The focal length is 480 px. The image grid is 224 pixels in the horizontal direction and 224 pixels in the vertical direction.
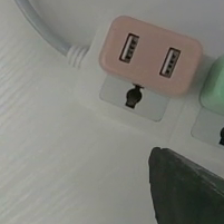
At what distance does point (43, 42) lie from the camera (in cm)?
28.9

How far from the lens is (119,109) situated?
0.845 feet

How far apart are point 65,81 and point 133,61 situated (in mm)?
84

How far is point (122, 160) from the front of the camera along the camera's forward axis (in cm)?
28.6

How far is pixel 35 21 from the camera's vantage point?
276 mm

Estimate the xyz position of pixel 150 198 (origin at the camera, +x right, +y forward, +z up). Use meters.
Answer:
(0.020, 0.286, -0.049)

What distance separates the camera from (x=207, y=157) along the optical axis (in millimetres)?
256

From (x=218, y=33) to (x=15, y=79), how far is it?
0.392 feet

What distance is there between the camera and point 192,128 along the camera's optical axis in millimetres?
256

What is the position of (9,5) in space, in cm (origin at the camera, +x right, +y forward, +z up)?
(-6.3, 28.9, 6.6)

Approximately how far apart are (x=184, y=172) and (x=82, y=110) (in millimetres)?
166

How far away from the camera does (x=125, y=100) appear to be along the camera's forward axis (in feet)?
0.844

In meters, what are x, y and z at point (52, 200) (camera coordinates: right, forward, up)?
(-0.036, 0.287, -0.052)

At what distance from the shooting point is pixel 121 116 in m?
0.258

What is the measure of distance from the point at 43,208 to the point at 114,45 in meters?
0.122

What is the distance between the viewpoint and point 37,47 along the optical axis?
0.947 feet
